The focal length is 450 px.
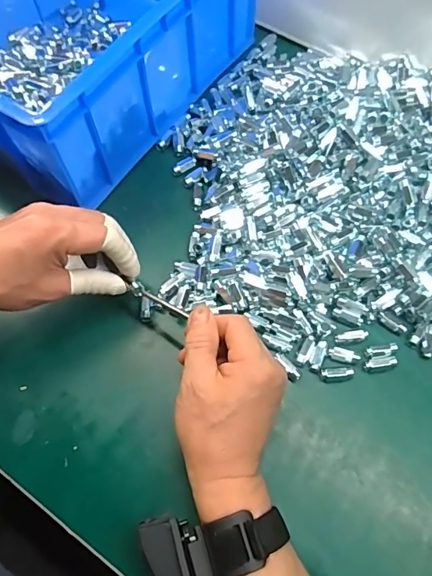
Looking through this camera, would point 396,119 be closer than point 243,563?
No

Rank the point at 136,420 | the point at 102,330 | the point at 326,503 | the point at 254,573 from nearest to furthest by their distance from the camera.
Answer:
the point at 254,573 < the point at 326,503 < the point at 136,420 < the point at 102,330

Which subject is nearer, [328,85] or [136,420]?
[136,420]

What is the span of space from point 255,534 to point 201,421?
7.8 centimetres

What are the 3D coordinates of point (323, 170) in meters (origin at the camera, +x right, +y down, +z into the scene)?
(0.105, -0.113, 0.442)

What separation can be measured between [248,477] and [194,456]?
0.039 metres

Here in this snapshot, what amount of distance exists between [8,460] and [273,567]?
0.742 ft

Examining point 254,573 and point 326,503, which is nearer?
point 254,573

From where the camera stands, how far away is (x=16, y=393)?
0.388 meters

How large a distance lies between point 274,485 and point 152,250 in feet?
0.798

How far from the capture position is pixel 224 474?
11.58 inches

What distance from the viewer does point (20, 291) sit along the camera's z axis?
0.345 meters

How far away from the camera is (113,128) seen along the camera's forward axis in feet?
1.479

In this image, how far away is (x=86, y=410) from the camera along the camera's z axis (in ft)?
1.245

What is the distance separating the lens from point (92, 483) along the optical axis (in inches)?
13.98

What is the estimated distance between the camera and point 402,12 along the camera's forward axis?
19.02 inches

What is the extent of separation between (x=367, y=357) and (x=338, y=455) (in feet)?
0.288

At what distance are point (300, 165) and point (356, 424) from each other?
0.821 feet

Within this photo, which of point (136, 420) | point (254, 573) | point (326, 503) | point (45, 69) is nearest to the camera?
point (254, 573)

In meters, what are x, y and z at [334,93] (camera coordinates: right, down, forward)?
(0.127, -0.206, 0.487)

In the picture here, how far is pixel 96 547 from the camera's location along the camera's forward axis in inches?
13.05

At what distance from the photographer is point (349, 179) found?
0.438 metres

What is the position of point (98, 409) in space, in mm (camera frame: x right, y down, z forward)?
(-99, 104, 381)
